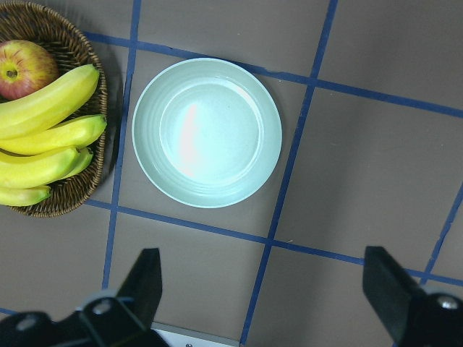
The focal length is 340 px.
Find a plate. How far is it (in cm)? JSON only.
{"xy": [206, 124], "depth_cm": 45.4}
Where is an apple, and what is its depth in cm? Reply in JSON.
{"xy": [27, 65], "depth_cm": 38.8}
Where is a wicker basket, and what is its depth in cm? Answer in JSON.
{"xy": [24, 21], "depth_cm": 41.9}
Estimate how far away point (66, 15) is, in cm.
43.6
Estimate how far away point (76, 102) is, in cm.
40.1
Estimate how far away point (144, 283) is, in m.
0.121
